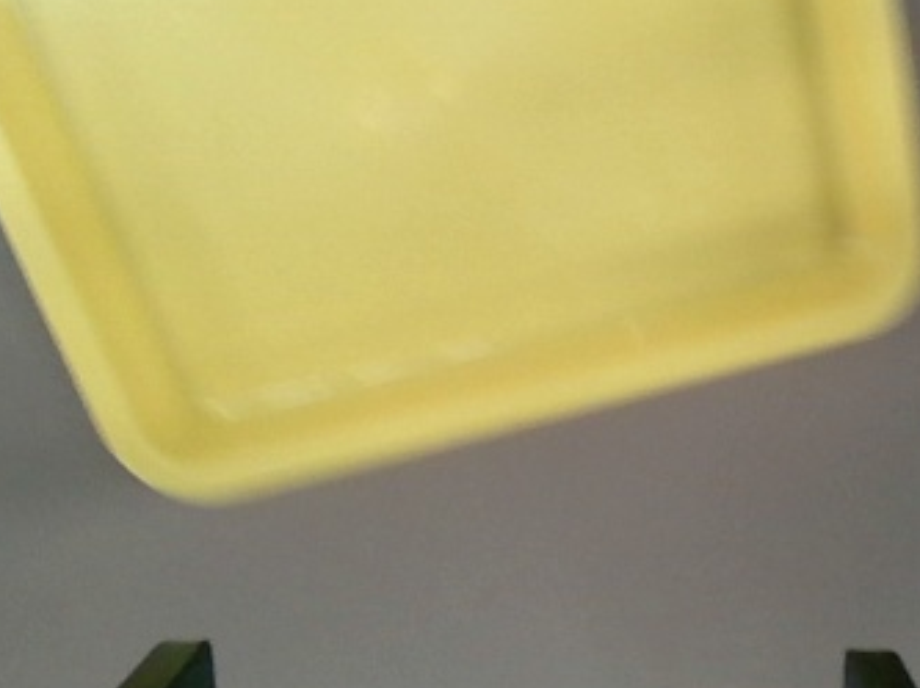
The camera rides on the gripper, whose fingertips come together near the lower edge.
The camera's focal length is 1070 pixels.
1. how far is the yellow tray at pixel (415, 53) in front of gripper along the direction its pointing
approximately 25.7 centimeters
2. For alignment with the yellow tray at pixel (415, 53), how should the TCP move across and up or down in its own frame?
6.0 centimeters left / 11.7 centimeters up
